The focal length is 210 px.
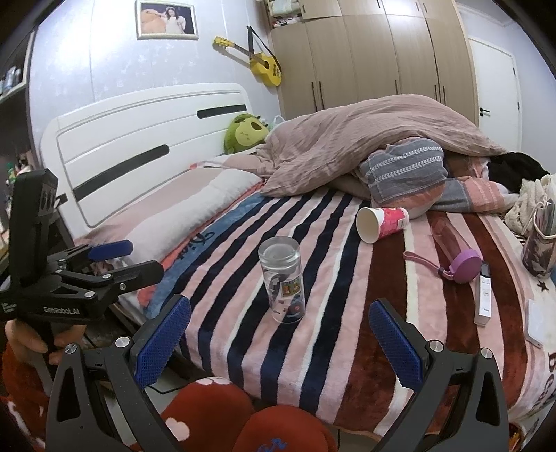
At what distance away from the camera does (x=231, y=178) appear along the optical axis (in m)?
0.808

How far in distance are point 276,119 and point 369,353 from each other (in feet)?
7.050

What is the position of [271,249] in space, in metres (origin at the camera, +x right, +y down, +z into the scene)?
(-0.009, 0.018, 0.304)

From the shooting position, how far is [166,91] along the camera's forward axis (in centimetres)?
82.9

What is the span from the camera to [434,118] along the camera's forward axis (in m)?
0.529

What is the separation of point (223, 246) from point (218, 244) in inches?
0.81

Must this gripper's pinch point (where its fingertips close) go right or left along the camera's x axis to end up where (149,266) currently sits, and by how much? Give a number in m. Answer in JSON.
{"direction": "left", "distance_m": 0.102}

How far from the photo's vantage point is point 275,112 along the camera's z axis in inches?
79.49

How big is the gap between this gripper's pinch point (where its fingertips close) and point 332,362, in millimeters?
217

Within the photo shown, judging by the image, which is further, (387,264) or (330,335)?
(387,264)

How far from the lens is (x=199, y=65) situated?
1.064m

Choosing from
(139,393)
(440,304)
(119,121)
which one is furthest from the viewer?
(119,121)

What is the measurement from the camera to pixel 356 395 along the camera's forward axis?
22.5cm

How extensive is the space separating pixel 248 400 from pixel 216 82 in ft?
5.804

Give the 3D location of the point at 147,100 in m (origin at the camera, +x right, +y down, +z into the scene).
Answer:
(-0.642, -0.673, 0.744)

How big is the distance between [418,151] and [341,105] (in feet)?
5.778

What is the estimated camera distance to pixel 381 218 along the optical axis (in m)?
0.423

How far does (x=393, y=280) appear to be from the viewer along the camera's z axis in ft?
1.159

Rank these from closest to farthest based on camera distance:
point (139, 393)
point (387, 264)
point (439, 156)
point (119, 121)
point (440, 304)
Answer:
point (139, 393) < point (440, 304) < point (387, 264) < point (439, 156) < point (119, 121)

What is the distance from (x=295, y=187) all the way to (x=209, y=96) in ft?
3.100

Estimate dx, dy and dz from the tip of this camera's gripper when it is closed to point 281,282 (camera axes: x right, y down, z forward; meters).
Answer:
(0.005, 0.027, 0.164)

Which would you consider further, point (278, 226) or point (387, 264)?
point (278, 226)

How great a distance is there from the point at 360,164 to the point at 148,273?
665 mm

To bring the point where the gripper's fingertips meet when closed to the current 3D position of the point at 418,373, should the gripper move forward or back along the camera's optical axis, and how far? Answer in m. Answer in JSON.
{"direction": "back", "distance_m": 0.074}

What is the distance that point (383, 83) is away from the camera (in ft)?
4.834

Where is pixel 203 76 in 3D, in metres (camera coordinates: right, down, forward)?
(-0.519, -1.130, 1.124)

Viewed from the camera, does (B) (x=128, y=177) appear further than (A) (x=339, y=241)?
Yes
